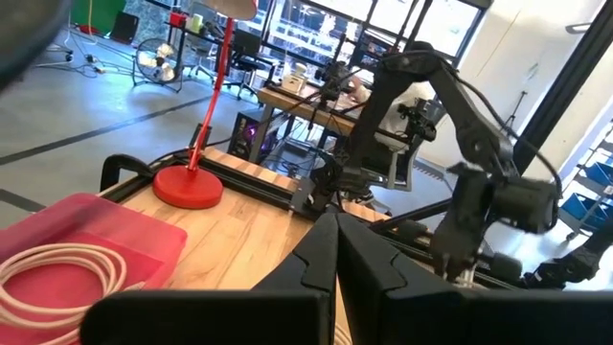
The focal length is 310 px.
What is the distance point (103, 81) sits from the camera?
3.663 m

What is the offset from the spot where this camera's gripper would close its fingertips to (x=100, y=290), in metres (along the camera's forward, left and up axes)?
(0.303, 0.290, -0.136)

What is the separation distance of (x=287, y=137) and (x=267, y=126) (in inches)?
43.20

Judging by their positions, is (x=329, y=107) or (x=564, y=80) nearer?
(x=564, y=80)

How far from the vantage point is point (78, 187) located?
74.13 inches

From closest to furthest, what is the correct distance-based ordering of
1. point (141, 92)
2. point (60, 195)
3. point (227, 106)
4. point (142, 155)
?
point (60, 195) → point (142, 155) → point (141, 92) → point (227, 106)

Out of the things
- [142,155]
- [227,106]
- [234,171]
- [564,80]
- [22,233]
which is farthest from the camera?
[227,106]

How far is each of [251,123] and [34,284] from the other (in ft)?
7.542

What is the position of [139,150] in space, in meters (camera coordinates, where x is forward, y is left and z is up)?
(2.527, 1.385, 0.203)

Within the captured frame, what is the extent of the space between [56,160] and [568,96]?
261.4 centimetres

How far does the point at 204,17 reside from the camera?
4226mm

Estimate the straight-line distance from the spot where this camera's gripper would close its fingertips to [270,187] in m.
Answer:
0.717

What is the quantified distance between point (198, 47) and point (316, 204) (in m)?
4.719

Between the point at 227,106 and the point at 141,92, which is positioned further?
the point at 227,106

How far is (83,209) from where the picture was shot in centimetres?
47.8

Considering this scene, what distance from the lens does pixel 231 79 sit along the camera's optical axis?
4810mm

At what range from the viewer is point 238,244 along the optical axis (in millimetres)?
598

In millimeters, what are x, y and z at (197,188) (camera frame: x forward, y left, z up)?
(678, 242, -27)

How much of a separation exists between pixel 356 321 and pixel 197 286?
46.3 cm

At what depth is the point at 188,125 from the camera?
3362 millimetres

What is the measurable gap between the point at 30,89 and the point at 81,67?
1.150 meters

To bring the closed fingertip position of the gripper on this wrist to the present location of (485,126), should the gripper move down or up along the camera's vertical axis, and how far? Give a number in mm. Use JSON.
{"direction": "up", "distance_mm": 90}

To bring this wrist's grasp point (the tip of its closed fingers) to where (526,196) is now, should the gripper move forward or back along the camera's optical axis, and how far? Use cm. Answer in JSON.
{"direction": "forward", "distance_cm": 30.1}

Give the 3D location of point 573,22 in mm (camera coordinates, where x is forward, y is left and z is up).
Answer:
(3677, -3168, 1833)

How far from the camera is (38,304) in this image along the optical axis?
14.65 inches

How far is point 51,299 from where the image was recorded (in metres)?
0.382

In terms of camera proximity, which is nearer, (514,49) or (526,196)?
(526,196)
